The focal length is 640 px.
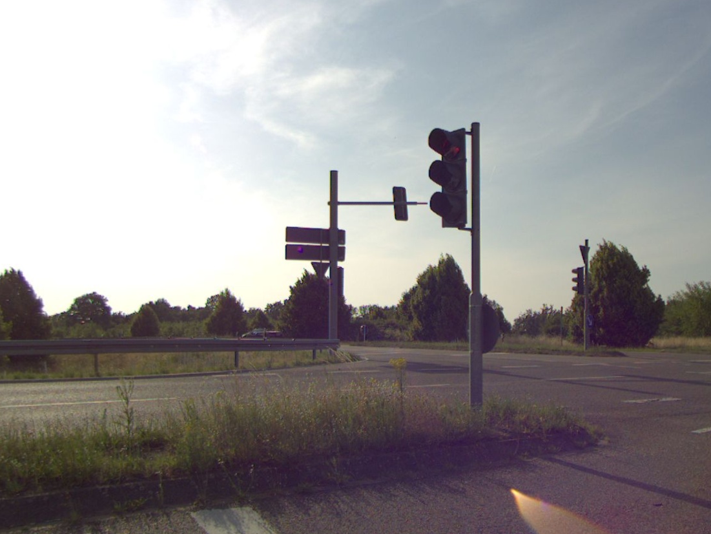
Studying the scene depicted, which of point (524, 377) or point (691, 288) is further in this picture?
point (691, 288)

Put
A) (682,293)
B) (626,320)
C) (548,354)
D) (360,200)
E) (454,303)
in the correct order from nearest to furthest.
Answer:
1. (548,354)
2. (360,200)
3. (626,320)
4. (454,303)
5. (682,293)

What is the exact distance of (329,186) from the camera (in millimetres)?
26277

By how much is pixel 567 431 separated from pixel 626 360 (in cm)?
1435

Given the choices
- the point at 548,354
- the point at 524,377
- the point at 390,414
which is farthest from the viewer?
the point at 548,354

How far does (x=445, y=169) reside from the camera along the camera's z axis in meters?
7.69

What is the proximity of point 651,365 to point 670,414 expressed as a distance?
32.3 ft

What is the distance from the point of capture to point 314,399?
21.8 feet

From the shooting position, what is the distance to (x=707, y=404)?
10344 mm

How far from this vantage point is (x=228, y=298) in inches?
3018

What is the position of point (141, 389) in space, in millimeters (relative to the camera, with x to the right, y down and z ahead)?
(-3794, 2088, 11191)

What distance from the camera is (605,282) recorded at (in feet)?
151

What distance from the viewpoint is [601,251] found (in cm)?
4712

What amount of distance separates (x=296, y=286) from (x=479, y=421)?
195ft

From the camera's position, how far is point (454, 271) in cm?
5688

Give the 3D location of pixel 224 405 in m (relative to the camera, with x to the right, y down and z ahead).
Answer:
(-1.23, 1.25, 5.94)

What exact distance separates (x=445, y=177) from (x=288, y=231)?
18.6 meters

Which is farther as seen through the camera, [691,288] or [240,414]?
[691,288]

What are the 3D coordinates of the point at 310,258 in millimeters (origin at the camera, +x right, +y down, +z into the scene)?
(-1809, -321, 26072)

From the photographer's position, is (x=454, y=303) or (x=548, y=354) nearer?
(x=548, y=354)

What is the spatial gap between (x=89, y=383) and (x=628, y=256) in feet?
141

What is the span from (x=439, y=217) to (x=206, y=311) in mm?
70833

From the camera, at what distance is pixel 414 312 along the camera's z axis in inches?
2212
